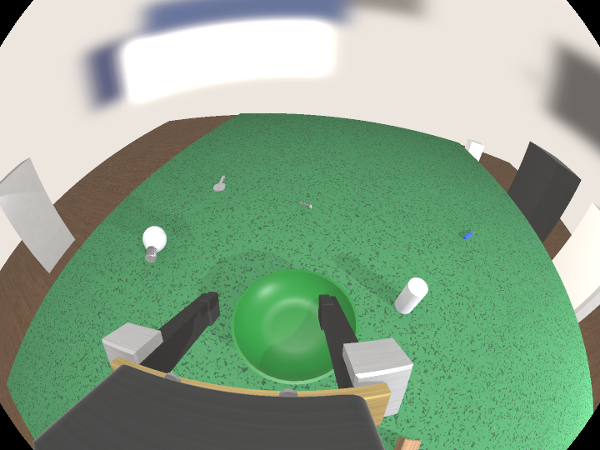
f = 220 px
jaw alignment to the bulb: 18.0 centimetres left, then 2.7 centimetres up
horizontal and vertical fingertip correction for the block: 11.2 centimetres right, then 13.1 centimetres down
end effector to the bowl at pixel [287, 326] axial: 7.0 centimetres
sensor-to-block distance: 10.0 centimetres
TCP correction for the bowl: 1.0 centimetres right, then 5.2 centimetres down
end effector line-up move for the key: 13.1 centimetres left, then 12.5 centimetres up
